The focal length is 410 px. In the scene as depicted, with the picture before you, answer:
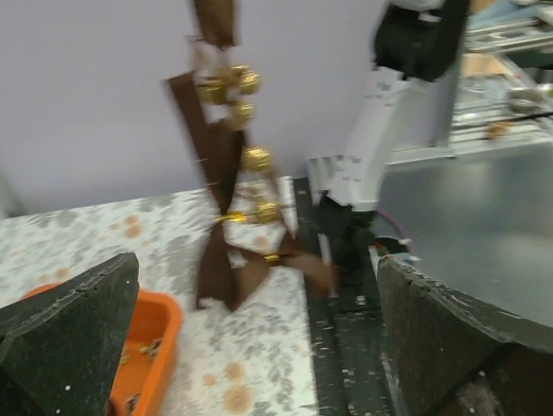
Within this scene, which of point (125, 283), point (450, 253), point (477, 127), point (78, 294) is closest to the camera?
point (78, 294)

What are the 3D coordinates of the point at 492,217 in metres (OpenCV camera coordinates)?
(0.386, 0.016, 0.751)

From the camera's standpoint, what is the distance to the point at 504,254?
688 mm

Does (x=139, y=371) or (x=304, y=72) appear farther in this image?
(x=304, y=72)

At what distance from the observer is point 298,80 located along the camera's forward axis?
82.0 cm

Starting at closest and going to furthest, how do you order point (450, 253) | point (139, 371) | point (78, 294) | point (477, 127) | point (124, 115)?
point (78, 294), point (139, 371), point (450, 253), point (124, 115), point (477, 127)

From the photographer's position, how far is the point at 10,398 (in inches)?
2.85

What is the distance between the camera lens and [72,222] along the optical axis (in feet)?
3.023

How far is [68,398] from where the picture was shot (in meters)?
0.095

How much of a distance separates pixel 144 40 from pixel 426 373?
2.577 ft

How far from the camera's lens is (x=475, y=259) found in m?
0.689

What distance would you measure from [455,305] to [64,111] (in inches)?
35.77

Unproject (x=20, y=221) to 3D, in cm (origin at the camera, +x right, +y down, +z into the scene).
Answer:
(-61.1, 3.2, 95.4)

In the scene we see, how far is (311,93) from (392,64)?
327 millimetres

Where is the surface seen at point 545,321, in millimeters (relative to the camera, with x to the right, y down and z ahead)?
(380, 160, 593)

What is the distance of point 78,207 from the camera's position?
96.2 centimetres

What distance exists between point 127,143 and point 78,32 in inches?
9.49

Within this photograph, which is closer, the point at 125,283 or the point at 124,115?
the point at 125,283

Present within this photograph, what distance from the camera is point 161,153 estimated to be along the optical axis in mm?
911

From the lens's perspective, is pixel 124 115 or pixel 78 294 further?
pixel 124 115

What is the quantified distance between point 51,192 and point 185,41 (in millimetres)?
510

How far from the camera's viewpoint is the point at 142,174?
94.5 centimetres

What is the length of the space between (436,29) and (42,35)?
669 millimetres
